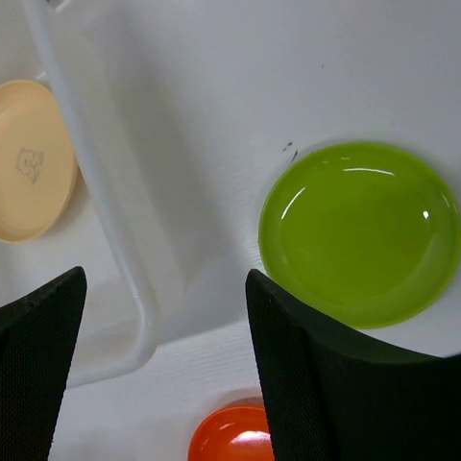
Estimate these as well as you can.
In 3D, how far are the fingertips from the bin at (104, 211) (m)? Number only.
0.147
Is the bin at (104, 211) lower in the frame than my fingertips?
no
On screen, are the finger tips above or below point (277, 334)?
above
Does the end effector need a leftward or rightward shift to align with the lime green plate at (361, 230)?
right
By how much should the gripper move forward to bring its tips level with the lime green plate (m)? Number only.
0.118
